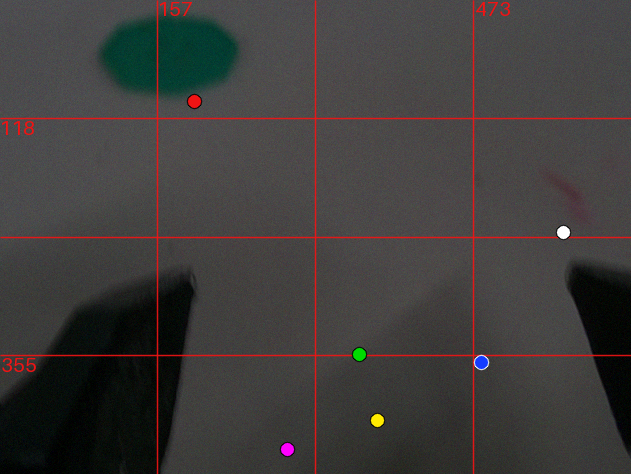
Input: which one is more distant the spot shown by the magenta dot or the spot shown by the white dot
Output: The spot shown by the white dot.
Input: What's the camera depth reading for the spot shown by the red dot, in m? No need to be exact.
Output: 0.18 metres.
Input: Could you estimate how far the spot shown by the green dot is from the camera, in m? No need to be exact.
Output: 0.12 metres.
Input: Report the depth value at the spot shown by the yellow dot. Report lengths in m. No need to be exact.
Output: 0.11 metres.
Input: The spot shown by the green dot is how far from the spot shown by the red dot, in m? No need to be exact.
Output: 0.10 metres.
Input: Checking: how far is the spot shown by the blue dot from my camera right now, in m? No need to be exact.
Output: 0.12 metres.
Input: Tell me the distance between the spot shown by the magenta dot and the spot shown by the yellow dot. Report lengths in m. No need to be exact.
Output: 0.02 metres.
